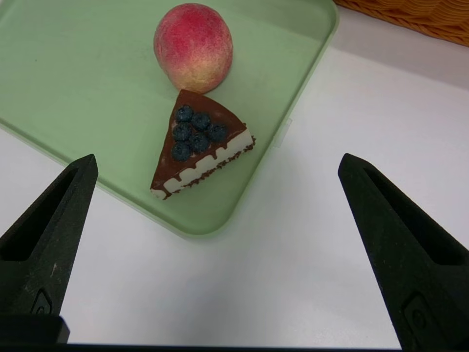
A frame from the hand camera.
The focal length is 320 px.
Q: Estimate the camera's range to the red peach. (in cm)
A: 25.5
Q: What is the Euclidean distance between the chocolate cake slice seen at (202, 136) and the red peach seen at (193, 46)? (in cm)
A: 7.5
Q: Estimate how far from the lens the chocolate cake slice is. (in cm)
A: 24.8
